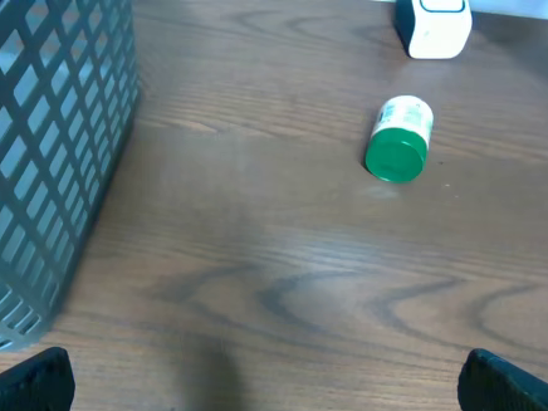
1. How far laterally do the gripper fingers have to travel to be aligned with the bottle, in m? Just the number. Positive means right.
0.152
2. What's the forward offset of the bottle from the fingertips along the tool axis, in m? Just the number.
0.379
